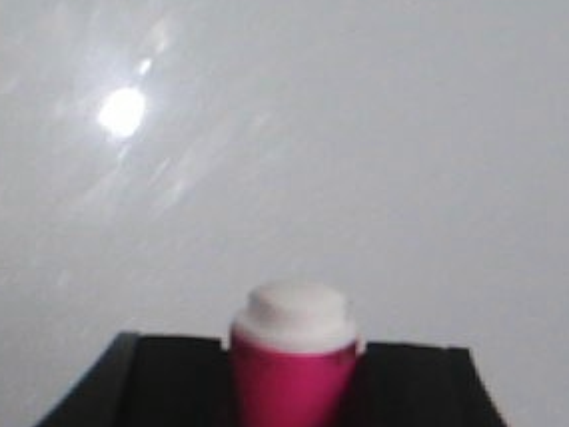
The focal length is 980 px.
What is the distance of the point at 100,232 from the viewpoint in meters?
0.288

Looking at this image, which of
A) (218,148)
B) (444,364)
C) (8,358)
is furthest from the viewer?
(218,148)

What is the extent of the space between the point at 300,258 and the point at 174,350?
0.176 metres

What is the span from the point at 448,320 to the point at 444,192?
0.039 meters

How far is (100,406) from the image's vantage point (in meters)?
0.099

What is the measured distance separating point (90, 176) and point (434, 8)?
0.399ft

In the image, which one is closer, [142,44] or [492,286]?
[492,286]

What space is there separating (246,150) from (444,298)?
7.4 cm

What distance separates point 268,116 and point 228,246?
0.044 meters

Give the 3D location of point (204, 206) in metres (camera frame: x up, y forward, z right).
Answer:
(0.002, 0.292, -0.024)

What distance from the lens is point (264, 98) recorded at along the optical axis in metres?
0.304

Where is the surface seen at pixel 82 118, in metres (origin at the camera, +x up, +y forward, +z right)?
(0.029, 0.301, -0.062)

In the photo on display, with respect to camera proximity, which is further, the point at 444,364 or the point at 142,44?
the point at 142,44

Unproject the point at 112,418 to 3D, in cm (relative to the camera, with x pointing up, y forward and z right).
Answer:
(-2.0, 9.6, -1.7)

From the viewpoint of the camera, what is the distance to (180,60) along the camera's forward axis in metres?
0.308

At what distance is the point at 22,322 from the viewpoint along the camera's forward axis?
279 millimetres

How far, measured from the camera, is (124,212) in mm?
291

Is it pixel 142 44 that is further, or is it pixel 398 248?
pixel 142 44

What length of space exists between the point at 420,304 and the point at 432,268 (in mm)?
12

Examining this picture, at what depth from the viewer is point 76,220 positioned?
0.289m

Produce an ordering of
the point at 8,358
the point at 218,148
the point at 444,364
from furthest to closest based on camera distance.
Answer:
the point at 218,148, the point at 8,358, the point at 444,364

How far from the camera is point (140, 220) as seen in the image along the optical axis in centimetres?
29.0

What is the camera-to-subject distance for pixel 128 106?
30.3 cm
